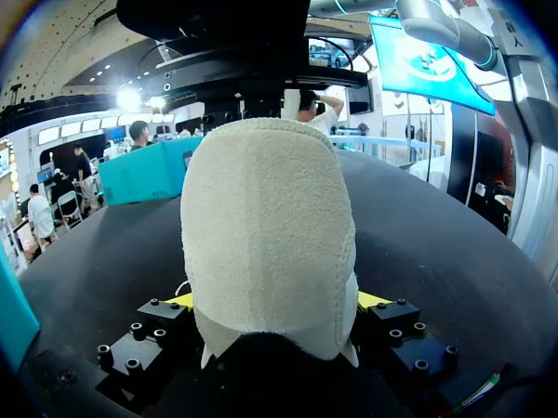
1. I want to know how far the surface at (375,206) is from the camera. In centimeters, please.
About 29 cm.
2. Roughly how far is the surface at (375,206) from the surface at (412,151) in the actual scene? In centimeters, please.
About 293 cm.
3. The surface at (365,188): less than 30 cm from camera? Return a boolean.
False
